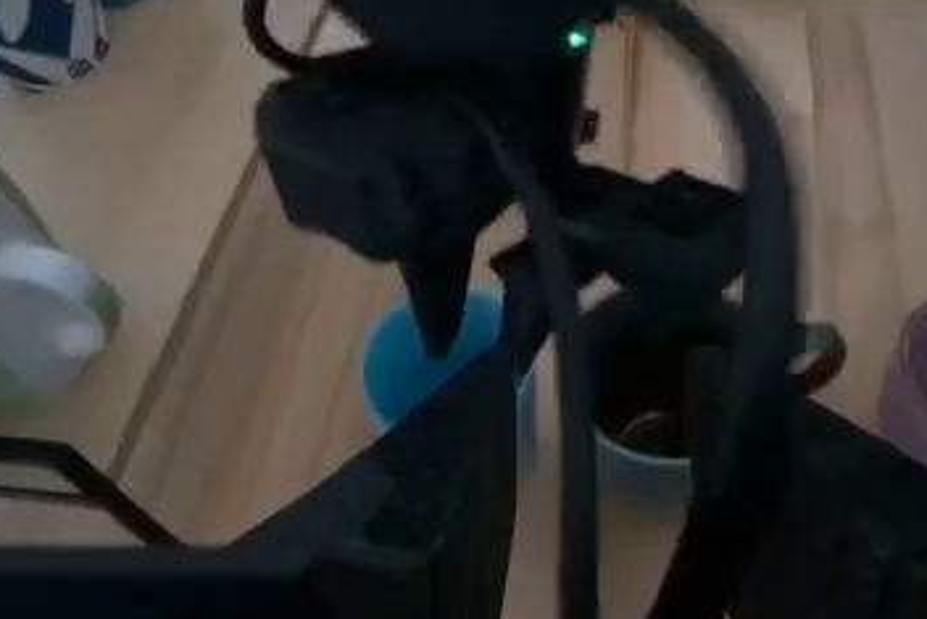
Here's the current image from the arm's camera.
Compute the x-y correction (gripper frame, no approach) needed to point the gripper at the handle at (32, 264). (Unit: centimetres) left: 19, down: 6
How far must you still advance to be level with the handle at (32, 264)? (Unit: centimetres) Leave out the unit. 19
